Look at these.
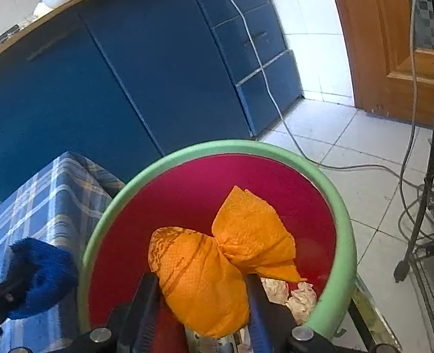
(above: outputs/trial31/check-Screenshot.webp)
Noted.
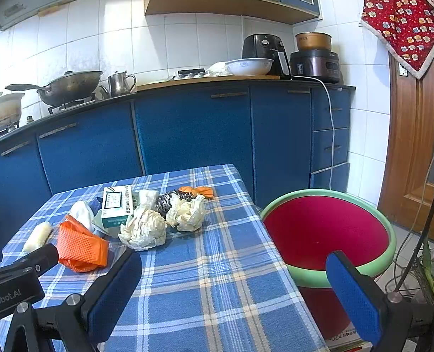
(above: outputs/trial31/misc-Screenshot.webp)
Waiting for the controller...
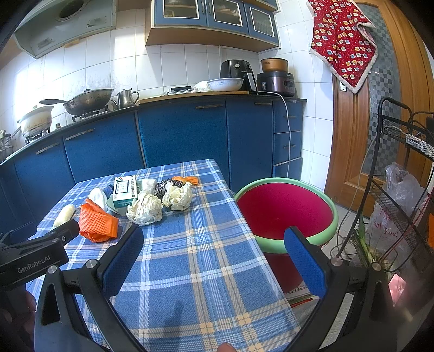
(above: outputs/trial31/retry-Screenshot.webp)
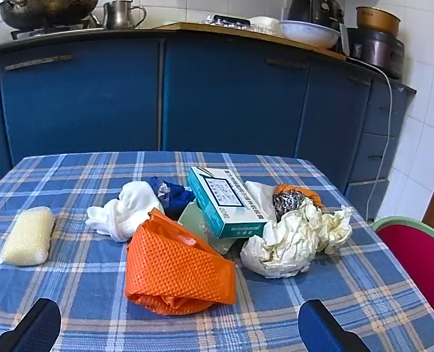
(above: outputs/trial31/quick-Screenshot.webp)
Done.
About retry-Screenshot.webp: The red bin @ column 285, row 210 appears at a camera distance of 44.6cm.
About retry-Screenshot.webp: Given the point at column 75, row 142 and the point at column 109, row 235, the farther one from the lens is the point at column 75, row 142.
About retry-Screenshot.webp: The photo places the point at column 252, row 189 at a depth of 42.8cm.
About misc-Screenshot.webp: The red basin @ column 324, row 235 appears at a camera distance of 42.8cm.
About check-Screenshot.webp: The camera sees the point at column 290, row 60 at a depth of 120.3cm.
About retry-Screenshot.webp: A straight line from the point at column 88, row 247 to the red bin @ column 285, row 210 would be 48.9cm long.
